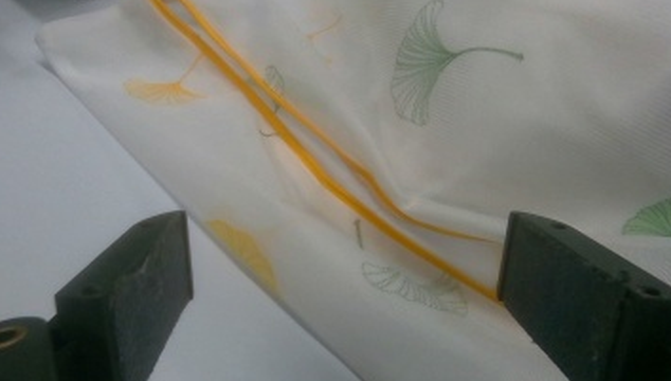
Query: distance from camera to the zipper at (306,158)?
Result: 211 mm
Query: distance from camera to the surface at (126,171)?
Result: 198 mm
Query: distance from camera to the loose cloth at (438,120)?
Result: 196 mm
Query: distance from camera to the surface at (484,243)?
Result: 176 mm
